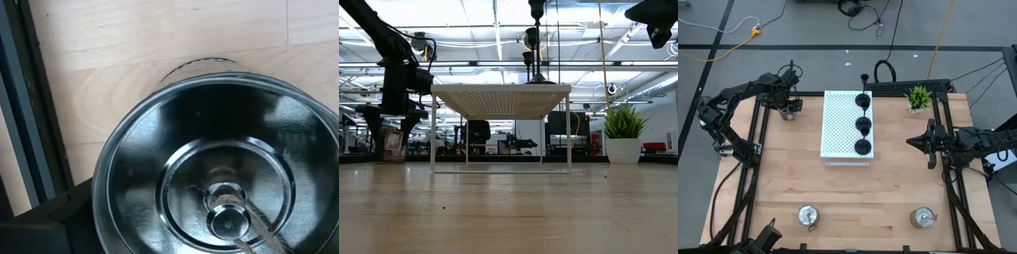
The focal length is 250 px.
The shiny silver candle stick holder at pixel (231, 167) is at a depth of 6.9cm.
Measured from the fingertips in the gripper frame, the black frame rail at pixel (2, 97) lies 11.5cm left, 2.1cm up and 3.9cm forward.
